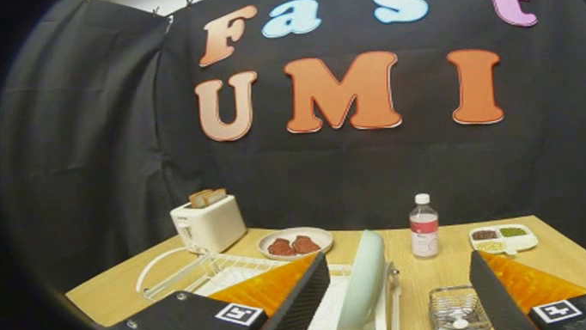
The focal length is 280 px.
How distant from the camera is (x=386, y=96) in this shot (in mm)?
700

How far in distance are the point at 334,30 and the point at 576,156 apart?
83.5 centimetres

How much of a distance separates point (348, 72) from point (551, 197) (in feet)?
2.367

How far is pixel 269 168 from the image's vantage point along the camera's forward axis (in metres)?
0.893

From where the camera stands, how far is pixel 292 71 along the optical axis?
0.809 metres

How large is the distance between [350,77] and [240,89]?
37.5cm

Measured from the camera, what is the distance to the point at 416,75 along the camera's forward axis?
2.158 feet

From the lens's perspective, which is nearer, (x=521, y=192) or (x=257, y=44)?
(x=521, y=192)

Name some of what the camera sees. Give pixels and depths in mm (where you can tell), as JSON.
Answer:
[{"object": "pale green plate", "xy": [363, 282], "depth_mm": 263}, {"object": "small clear basket", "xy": [459, 314]}, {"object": "white toaster", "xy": [208, 222], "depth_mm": 709}, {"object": "divided white tray", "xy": [503, 237], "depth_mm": 479}, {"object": "water bottle", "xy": [424, 226]}]

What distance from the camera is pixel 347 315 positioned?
25.6cm

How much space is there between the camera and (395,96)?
69.0 centimetres

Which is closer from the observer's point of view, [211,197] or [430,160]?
[430,160]

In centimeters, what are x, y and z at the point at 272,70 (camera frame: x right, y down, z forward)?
(-8.0, -33.2, 83.9)

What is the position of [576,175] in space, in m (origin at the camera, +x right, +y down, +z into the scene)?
(0.764, 0.042, 0.483)

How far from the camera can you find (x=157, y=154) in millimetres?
1132

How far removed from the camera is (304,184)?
2.777ft

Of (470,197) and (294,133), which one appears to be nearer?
(470,197)

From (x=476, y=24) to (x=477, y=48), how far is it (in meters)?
0.090
